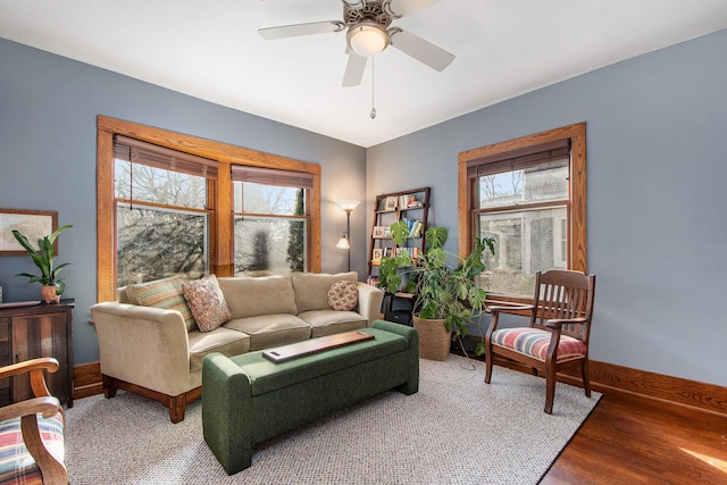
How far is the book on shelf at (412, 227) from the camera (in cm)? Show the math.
Opposite edges: (399, 222), (422, 222)
Real size ≈ 29.0 cm
Size in pixels = 422 - 399 = 23 px
Focal length ≈ 330 px
Distance = focal length · real size / size in pixels = 330 · 29.0 / 23 = 416.1 cm
